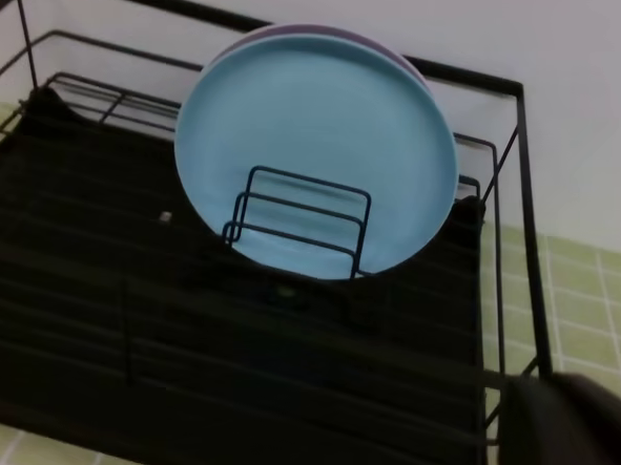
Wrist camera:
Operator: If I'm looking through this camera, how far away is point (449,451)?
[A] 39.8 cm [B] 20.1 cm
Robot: A
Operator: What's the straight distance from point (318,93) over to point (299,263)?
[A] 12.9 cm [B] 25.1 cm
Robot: A
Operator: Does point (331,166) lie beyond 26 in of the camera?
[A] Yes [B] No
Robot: B
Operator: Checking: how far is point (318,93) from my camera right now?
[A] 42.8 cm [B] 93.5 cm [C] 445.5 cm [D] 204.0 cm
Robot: A
